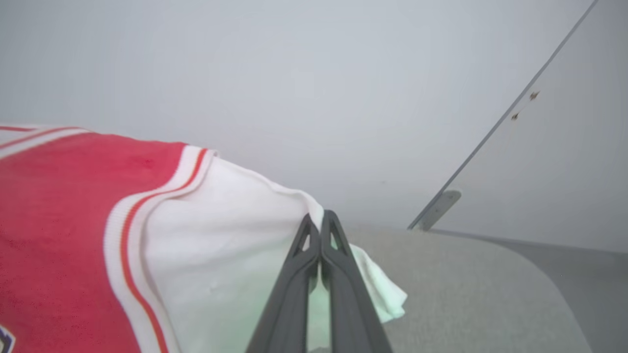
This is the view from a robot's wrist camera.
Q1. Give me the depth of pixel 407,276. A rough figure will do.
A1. I'd say 10 in.

